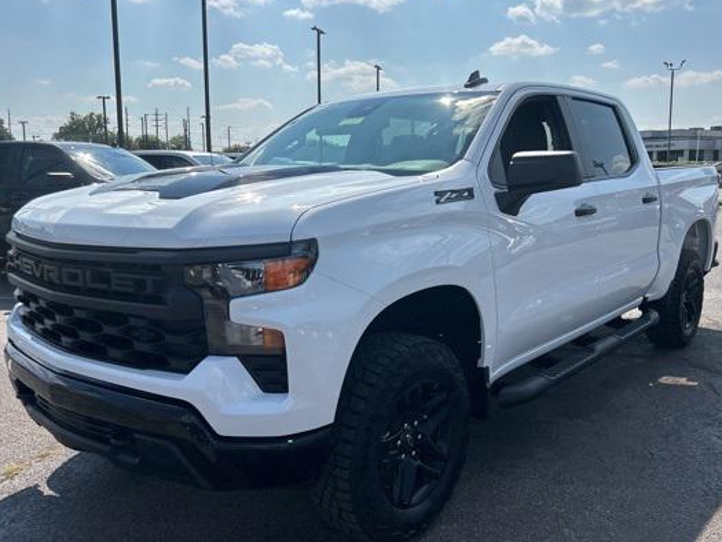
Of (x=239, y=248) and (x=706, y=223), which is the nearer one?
(x=239, y=248)

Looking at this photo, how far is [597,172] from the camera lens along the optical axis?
14.1 feet

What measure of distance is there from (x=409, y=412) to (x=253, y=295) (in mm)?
899

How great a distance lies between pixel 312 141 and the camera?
13.1ft

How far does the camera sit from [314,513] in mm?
3151

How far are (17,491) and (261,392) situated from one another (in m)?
1.81

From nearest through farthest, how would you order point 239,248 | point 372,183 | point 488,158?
1. point 239,248
2. point 372,183
3. point 488,158

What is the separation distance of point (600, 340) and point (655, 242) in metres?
1.02

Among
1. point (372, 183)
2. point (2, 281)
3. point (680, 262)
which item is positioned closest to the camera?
point (372, 183)

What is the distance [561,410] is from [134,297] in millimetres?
2945

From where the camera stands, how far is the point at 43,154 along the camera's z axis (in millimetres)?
8850

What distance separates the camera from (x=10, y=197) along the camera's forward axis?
8572 millimetres

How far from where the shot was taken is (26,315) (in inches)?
120

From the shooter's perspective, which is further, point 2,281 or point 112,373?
point 2,281

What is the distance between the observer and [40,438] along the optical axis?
398 centimetres

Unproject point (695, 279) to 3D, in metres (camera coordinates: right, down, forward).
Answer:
(2.70, 0.07, 5.70)

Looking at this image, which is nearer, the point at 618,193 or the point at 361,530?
the point at 361,530

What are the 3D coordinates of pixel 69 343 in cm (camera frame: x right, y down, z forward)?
(-111, 28, 271)

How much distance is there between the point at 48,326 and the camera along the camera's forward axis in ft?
9.26

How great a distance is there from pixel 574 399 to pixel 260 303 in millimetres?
2999

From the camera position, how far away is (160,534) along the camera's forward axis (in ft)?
9.79

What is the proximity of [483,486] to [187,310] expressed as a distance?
181 centimetres

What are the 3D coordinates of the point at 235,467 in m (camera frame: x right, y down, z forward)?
(-0.41, 0.64, 2.31)
